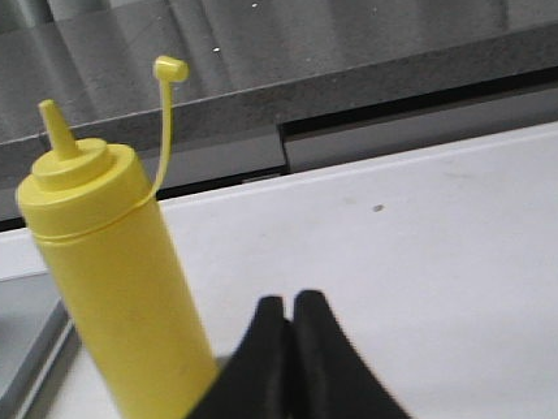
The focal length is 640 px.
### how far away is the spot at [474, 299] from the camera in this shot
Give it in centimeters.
It's roughly 41.6 cm from the lens.

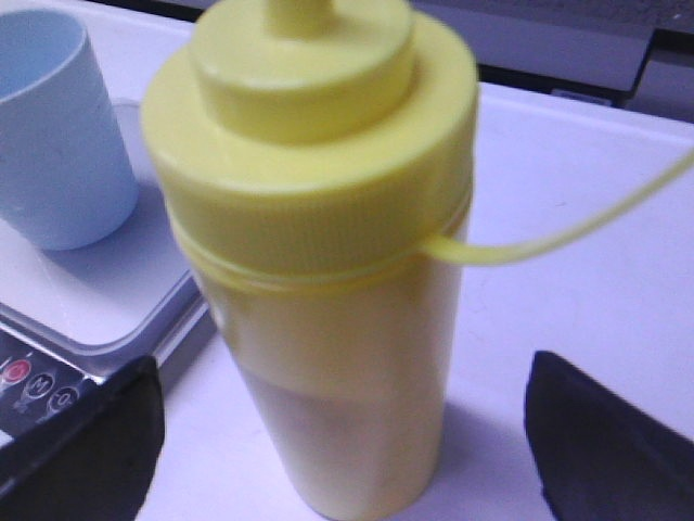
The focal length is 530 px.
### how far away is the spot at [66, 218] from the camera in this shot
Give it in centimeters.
It's roughly 23.5 cm from the lens.

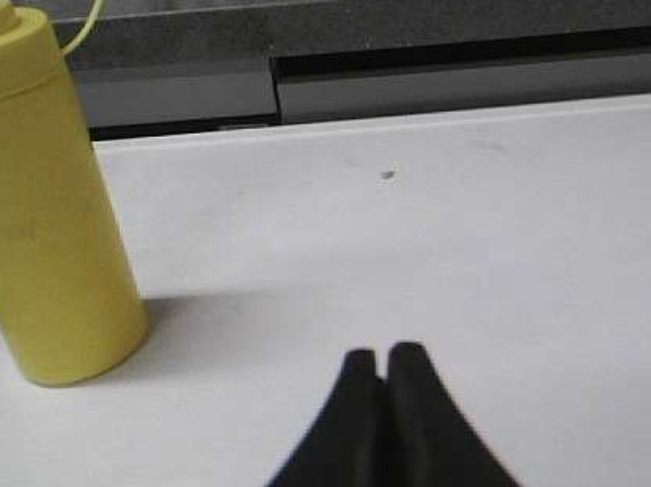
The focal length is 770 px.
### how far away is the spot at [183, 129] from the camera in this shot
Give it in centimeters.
It's roughly 62.2 cm from the lens.

